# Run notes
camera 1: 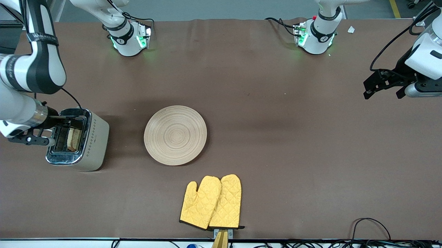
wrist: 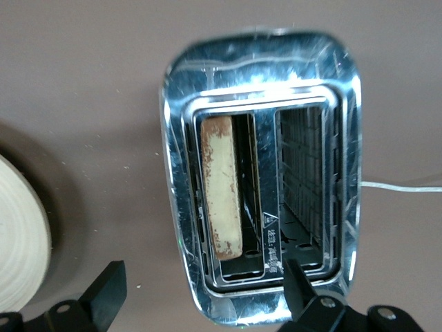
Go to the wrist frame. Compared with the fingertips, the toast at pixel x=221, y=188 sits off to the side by 10mm right.
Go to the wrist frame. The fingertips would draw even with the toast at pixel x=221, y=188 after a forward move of 47mm.
